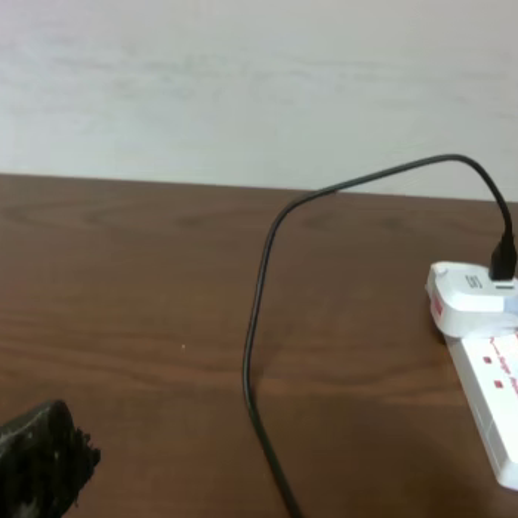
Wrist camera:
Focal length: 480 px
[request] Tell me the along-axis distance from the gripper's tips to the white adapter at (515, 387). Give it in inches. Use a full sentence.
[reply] The axial distance from the jaws to the white adapter at (515, 387) is 6.7in.
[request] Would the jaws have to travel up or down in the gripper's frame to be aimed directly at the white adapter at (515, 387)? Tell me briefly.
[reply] Shift down.
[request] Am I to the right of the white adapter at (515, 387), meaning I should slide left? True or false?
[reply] false
